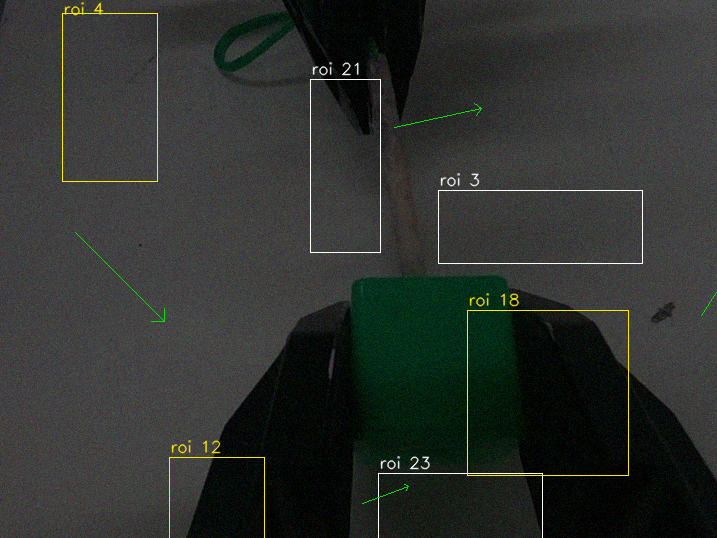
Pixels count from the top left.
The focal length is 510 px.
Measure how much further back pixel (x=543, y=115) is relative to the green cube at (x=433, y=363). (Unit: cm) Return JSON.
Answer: {"value_cm": 6.0}
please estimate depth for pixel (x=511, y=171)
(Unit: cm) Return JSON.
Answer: {"value_cm": 13.1}
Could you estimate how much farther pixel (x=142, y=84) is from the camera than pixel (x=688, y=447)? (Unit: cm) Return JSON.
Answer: {"value_cm": 8.6}
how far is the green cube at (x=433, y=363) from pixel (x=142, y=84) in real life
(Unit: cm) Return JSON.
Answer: {"value_cm": 12.0}
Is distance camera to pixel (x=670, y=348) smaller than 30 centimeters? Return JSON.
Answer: {"value": true}
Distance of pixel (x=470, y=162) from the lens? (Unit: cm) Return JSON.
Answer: {"value_cm": 13.1}
